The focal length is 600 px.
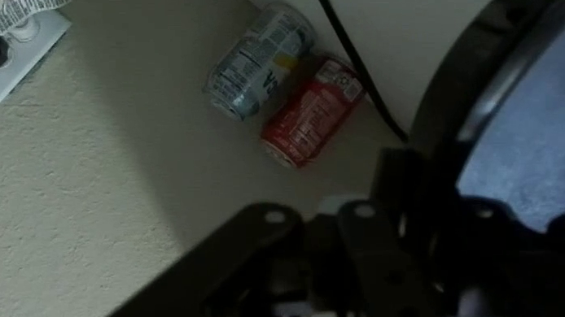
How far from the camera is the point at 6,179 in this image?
1.969 ft

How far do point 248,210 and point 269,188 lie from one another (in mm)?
511

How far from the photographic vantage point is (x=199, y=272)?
0.349 feet

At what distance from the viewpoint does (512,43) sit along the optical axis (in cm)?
12.0

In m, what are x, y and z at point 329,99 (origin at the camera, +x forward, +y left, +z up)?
(0.607, -0.048, 0.061)

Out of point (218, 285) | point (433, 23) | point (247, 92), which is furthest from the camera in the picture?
point (247, 92)

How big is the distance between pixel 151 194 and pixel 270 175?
12.5 cm

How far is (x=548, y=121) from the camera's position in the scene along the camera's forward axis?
0.540ft

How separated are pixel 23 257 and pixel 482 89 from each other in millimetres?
566

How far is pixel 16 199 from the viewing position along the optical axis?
599 millimetres

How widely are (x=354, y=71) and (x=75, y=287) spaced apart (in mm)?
352

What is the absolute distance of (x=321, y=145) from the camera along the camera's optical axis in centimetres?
62.1

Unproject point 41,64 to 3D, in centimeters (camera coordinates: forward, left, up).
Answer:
(61.9, 25.0, 9.8)

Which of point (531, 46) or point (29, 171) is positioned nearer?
point (531, 46)

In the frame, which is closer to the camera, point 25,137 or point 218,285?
point 218,285

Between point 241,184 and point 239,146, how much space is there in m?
0.04

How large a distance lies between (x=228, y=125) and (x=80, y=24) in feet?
0.63

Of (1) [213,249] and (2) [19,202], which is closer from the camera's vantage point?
(1) [213,249]

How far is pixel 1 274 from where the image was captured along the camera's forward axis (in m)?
0.59

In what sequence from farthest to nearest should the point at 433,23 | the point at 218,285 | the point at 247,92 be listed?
1. the point at 247,92
2. the point at 433,23
3. the point at 218,285

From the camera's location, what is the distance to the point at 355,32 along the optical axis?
550 millimetres

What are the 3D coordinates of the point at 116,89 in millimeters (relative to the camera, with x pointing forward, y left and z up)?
(628, 175, 73)

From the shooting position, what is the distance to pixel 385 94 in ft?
2.01
